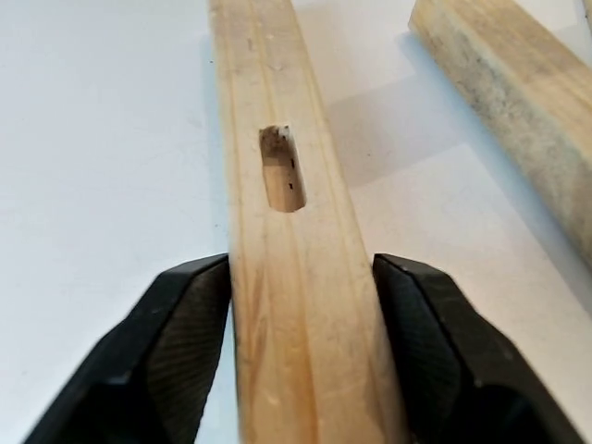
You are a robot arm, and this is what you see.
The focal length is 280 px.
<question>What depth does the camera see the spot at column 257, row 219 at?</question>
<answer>8.4 centimeters</answer>
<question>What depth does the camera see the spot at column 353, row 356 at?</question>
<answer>6.8 centimeters</answer>
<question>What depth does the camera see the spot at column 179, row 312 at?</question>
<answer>6.2 centimeters</answer>
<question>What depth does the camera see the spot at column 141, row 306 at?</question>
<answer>6.2 centimeters</answer>
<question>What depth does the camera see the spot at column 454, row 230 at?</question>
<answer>10.8 centimeters</answer>
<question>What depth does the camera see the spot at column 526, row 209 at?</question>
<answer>11.1 centimeters</answer>
